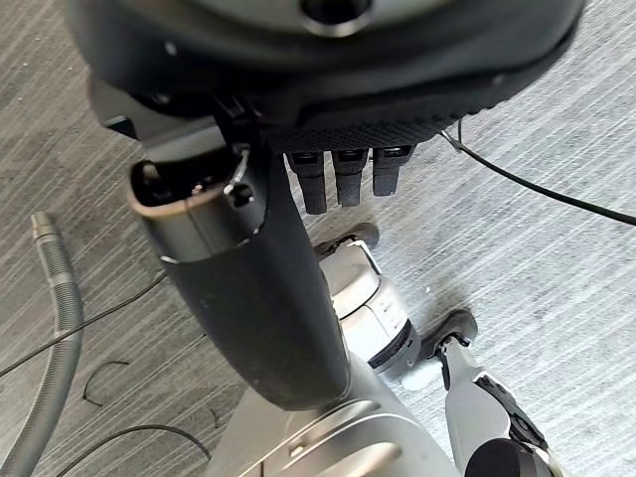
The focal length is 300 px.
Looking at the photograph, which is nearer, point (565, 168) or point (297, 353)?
point (297, 353)

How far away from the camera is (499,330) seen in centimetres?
59.2

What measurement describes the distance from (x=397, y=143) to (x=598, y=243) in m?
0.672

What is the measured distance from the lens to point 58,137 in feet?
1.934

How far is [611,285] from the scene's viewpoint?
54.9cm

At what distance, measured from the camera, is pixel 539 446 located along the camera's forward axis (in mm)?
321

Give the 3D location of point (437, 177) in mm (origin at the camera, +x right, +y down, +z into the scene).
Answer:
(219, -130, 553)

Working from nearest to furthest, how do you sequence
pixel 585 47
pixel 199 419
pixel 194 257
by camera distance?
pixel 194 257, pixel 585 47, pixel 199 419

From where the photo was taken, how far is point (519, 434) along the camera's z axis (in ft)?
1.067

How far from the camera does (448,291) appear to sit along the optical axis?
0.586m

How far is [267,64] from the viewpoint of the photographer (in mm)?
46

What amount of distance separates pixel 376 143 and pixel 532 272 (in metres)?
0.624

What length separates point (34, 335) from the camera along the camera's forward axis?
2.143ft

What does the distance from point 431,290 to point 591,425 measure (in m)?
0.426

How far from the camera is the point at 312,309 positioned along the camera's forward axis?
0.251 feet

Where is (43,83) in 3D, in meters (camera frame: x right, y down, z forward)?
(-0.539, -0.321, 0.581)

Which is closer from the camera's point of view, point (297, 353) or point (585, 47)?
point (297, 353)

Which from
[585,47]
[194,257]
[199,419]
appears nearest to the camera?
[194,257]

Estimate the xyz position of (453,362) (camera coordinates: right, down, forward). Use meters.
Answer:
(0.234, 0.198, 0.522)

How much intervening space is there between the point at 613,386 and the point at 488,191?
46.5 centimetres

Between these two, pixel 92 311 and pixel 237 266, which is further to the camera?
pixel 92 311

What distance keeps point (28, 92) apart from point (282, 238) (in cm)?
82.6

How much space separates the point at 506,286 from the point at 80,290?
0.856m
